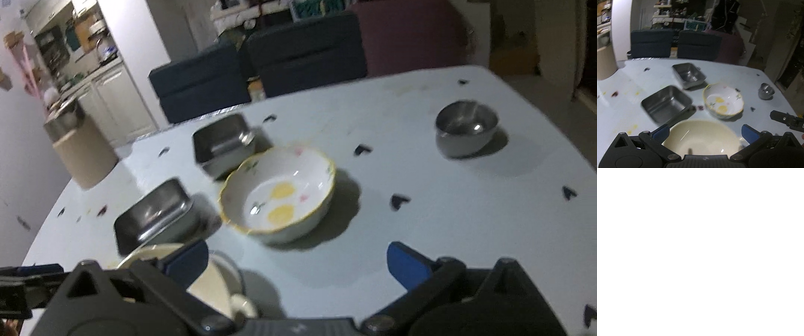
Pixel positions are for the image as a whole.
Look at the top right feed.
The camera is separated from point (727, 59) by 201.5 centimetres.
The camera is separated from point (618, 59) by 176.4 centimetres.
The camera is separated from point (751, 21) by 173.8 centimetres.
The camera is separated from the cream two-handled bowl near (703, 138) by 26.1 centimetres.
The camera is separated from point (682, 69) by 48.3 centimetres.
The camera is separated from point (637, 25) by 170.0 centimetres.
